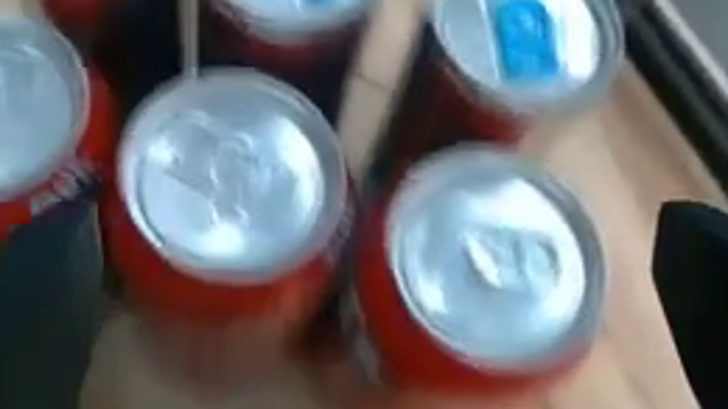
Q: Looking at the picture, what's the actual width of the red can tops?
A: about 2.4 inches
